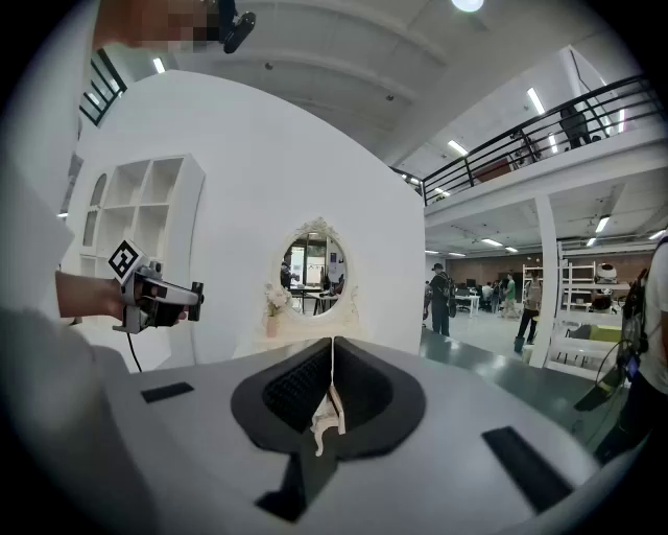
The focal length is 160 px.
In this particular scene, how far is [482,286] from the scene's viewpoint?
404.7 cm

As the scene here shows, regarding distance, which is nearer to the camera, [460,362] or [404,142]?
[460,362]

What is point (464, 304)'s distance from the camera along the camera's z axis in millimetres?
4011

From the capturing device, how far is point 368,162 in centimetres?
118.8

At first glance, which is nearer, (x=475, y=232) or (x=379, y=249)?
(x=379, y=249)

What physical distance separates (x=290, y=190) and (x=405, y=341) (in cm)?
148.5

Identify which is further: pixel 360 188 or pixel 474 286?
pixel 474 286

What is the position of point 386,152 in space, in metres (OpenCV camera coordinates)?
(1.545, -3.450, 4.110)

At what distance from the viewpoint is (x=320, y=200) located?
103.5 centimetres

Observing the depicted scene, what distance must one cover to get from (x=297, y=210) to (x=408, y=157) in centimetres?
486.0

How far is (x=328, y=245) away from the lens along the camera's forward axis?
1.083 metres

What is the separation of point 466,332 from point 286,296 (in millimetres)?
3771

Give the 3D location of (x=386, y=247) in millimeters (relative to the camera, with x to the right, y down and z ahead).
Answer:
(391, -140, 1184)

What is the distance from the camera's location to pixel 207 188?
0.815 meters

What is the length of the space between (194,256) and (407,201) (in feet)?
5.515

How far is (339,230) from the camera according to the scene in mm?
1065

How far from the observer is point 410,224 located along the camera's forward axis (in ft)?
4.224

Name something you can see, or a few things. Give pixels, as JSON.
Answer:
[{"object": "small pale scrap", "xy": [326, 415]}]
